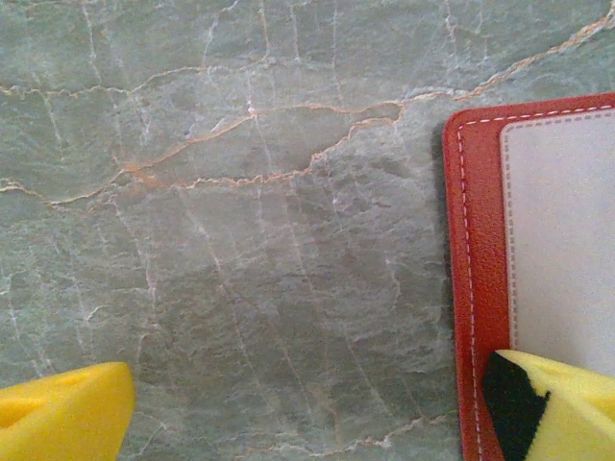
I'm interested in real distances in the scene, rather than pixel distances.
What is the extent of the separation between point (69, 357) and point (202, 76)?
0.289 ft

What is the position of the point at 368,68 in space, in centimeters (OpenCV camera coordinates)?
(1.6, -4.0, 9.3)

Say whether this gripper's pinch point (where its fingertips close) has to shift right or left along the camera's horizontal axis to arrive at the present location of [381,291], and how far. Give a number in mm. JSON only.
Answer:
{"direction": "right", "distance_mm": 19}

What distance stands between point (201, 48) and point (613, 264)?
0.381 ft

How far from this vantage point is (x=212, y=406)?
4.16 inches

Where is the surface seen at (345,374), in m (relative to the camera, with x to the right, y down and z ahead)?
(0.011, 0.038, 0.101)

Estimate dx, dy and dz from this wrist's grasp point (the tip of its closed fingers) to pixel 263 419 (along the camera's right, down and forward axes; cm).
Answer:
(-1.2, 1.8, 1.1)

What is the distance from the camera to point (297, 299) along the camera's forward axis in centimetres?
10.0

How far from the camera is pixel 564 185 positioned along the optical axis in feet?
0.30

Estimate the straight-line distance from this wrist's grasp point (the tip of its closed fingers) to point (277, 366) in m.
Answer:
0.01

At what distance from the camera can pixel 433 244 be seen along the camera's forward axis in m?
0.10

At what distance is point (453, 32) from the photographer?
0.09 meters

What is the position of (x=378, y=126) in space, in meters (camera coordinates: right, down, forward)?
(0.019, -0.026, 0.094)

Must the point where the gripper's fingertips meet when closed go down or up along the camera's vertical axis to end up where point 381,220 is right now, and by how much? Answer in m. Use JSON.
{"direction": "up", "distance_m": 0.037}

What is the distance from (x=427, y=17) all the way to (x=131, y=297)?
0.11m

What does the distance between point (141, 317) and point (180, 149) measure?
48 millimetres

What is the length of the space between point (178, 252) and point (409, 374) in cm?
7.0

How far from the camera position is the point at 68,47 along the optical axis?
0.10m

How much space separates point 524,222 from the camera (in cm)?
9.3

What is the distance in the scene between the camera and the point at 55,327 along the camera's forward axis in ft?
0.35

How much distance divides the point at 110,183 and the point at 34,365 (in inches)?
2.33

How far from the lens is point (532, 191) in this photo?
0.301 feet
